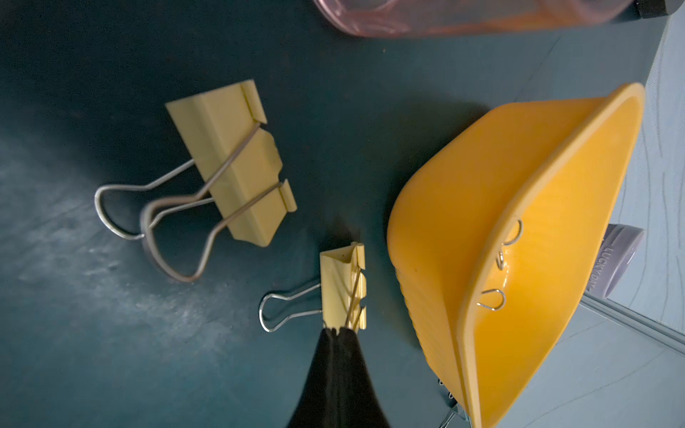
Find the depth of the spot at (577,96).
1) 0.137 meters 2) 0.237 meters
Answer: 2
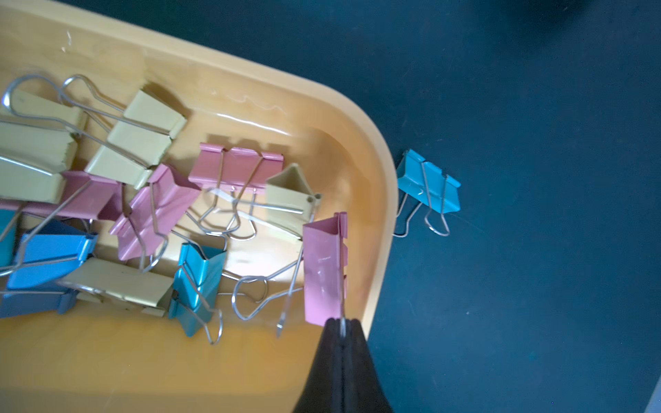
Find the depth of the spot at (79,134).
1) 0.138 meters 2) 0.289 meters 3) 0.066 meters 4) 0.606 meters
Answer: 1
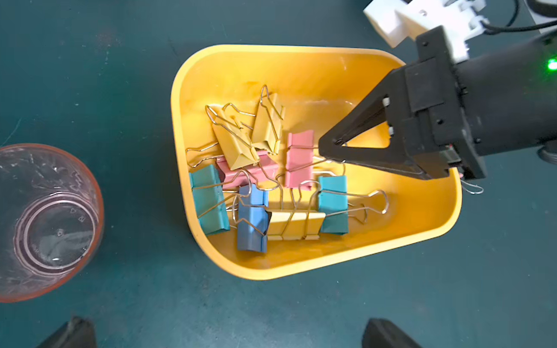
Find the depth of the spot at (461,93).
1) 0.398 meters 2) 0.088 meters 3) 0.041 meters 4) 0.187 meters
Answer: 4
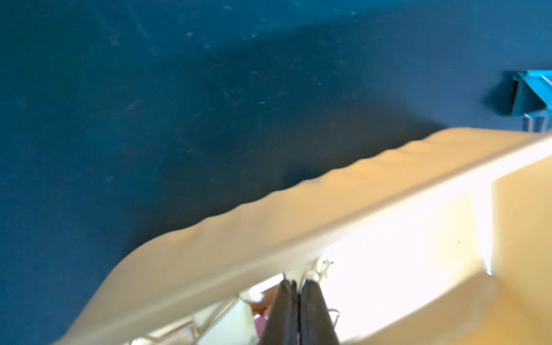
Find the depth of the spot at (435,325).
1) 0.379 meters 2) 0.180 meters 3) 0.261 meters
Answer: 2
